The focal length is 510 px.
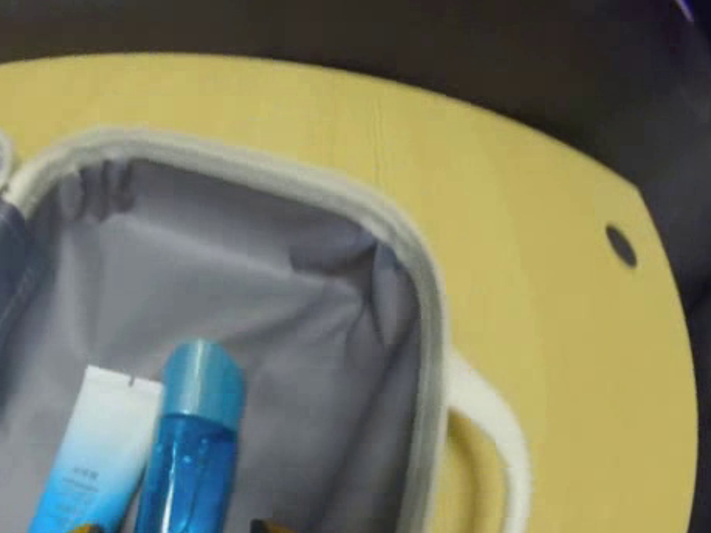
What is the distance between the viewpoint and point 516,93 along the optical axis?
0.51m

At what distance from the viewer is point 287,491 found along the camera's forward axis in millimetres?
197

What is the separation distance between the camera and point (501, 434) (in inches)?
7.68

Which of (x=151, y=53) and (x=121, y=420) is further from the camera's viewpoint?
(x=151, y=53)

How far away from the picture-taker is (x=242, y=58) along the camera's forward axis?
1.655 ft

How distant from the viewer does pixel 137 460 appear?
17.3cm

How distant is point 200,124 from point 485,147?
273 mm

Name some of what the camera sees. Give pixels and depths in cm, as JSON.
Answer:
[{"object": "blue bottle", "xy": [182, 502], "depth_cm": 15.7}, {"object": "white-and-blue tube", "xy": [99, 459], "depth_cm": 16.7}, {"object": "small suitcase", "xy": [422, 292], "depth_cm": 20.1}]

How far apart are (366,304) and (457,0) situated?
379 millimetres

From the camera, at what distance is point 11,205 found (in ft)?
0.60

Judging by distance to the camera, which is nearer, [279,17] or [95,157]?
[95,157]

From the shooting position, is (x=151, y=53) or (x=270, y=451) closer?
(x=270, y=451)

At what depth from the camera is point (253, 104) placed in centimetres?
44.5

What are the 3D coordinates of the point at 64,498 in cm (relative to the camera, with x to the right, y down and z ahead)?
(-11.1, 10.8, 14.9)

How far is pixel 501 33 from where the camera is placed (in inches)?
17.42

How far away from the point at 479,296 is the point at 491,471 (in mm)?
134

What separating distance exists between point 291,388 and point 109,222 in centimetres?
14.4

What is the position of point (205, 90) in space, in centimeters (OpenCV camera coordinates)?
(-13.9, -20.8, 45.5)
